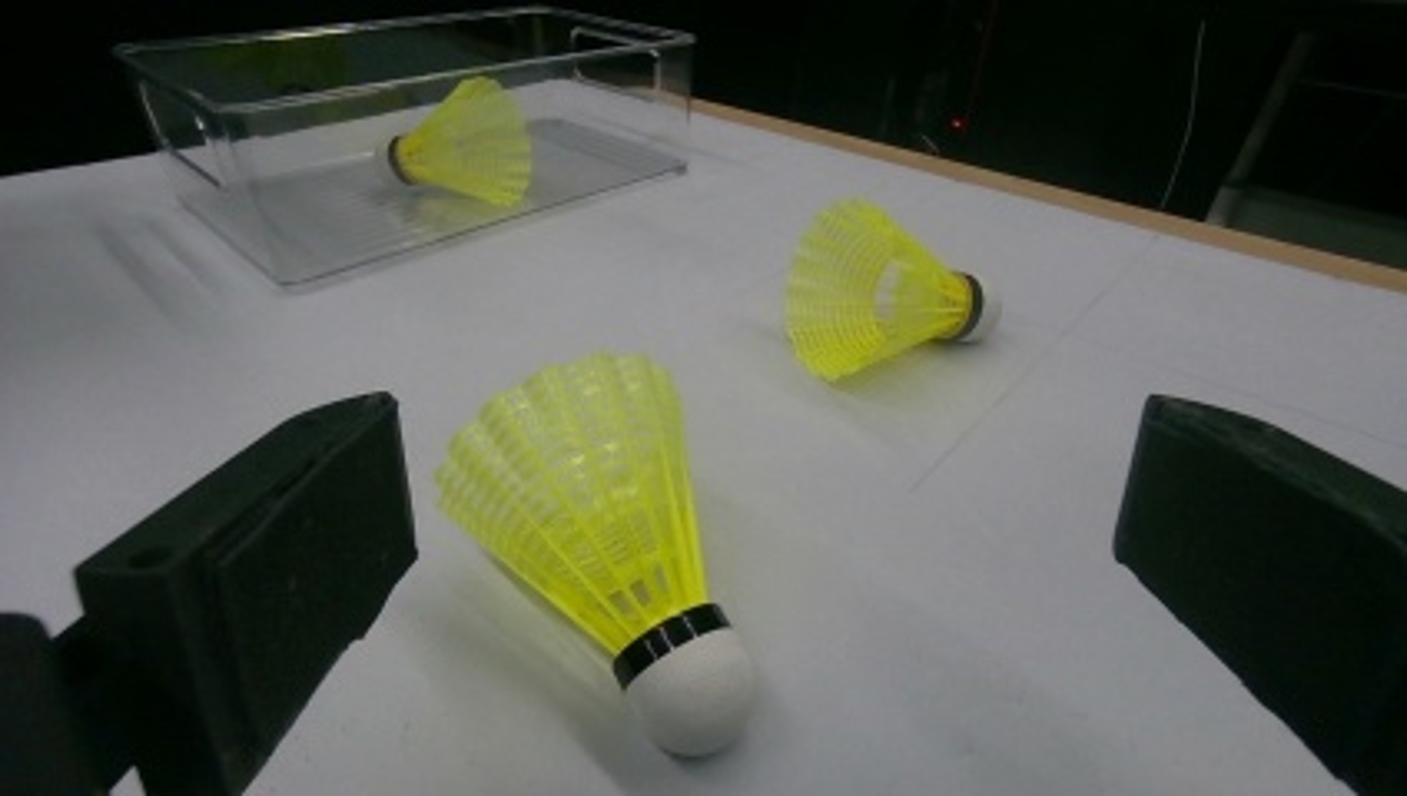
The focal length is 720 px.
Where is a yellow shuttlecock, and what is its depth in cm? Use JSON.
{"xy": [565, 472], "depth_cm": 15.2}
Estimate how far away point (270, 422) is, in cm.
23.5
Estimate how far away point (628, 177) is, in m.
0.423
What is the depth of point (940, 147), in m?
1.807
